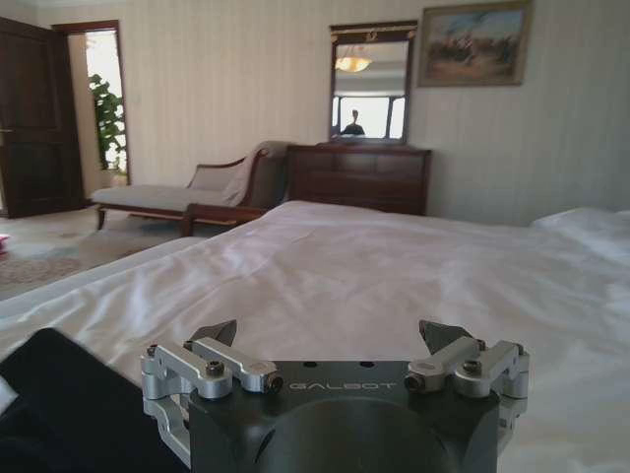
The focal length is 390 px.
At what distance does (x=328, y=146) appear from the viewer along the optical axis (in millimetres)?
3119

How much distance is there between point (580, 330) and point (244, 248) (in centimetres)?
73.3

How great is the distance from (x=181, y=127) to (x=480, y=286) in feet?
12.95

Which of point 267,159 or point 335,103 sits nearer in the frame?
point 267,159

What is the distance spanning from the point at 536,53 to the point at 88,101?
4842 millimetres

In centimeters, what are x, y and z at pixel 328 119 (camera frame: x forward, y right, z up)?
(350.6, 16.4, 109.3)

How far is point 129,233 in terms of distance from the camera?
3.64 m

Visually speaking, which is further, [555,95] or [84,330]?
[555,95]

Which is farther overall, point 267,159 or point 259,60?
point 259,60

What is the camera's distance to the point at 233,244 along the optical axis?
1068 mm

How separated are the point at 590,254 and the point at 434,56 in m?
2.65

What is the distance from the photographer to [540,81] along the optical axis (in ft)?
9.73

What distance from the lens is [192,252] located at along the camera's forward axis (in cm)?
99.7

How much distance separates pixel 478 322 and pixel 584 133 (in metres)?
3.12

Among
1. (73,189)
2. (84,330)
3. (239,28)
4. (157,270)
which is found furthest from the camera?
(73,189)

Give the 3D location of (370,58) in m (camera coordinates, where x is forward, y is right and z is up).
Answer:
(3.288, 0.517, 1.553)

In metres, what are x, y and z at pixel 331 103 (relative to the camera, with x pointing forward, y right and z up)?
(3.454, 0.188, 1.219)

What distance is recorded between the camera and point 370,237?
1117mm

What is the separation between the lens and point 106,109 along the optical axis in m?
4.74

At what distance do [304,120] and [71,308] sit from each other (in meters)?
3.26

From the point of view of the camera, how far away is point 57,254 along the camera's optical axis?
2.92 m

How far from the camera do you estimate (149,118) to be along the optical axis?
13.693 feet

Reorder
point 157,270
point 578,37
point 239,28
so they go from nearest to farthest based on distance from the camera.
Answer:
point 157,270, point 578,37, point 239,28
